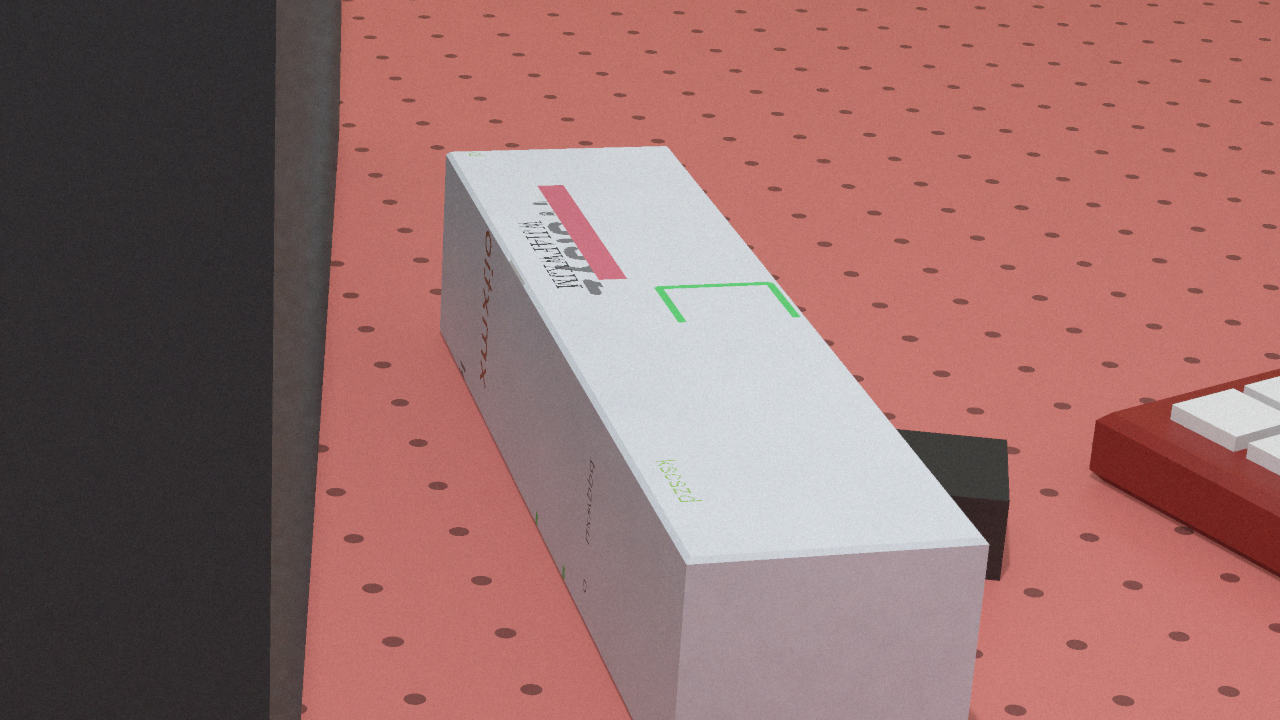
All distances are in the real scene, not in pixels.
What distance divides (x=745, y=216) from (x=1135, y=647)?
0.21 m

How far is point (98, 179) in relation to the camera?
260 mm

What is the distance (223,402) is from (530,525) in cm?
22.1

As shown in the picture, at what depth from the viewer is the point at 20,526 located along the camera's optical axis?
27.4 cm

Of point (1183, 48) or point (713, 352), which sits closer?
point (713, 352)

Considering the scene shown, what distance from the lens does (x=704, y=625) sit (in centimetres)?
39.9

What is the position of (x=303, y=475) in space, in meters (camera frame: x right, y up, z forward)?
(-0.049, -0.017, 0.403)

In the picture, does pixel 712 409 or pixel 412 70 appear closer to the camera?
pixel 712 409

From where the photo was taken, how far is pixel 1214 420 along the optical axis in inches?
19.95

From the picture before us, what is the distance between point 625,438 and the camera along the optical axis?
1.412 ft

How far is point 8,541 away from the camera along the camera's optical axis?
0.27 metres

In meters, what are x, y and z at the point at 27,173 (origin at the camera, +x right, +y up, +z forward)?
(-0.057, 0.017, 0.259)

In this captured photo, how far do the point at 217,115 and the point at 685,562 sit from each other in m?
0.15

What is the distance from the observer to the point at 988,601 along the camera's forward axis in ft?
1.55

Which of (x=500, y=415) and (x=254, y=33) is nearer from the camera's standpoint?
(x=254, y=33)

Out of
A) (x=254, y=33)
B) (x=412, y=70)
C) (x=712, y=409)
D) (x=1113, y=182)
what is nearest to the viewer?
(x=254, y=33)

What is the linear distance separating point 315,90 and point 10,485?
156 mm

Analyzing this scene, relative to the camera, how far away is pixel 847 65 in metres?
0.76

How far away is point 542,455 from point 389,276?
125 millimetres

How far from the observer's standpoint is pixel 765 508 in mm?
410

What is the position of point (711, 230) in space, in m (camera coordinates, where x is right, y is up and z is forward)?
(0.013, 0.024, 0.518)

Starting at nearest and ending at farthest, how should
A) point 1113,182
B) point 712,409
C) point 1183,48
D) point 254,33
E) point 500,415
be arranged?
1. point 254,33
2. point 712,409
3. point 500,415
4. point 1113,182
5. point 1183,48

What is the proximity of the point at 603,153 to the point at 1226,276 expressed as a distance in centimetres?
15.7
